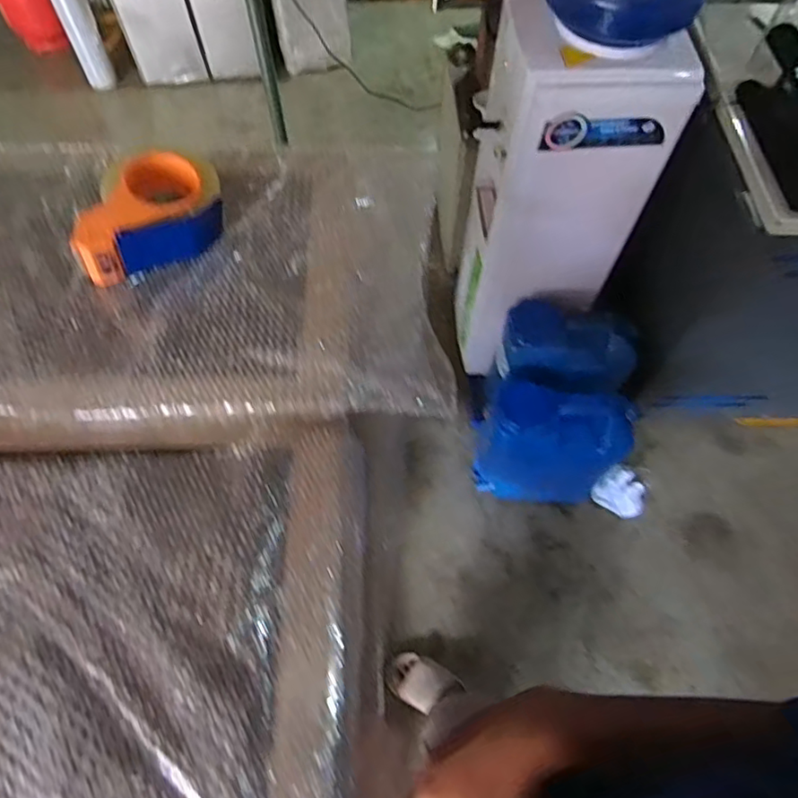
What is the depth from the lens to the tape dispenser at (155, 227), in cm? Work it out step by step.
Edges: (73, 222), (222, 222)
True span parallel to the image plane ≈ 16.1 cm
Apparent span = 222 − 73 = 149 px
Focal length ≈ 570 px
Depth = focal length × true span / apparent span = 570 × 16.1 / 149 = 61.6 cm
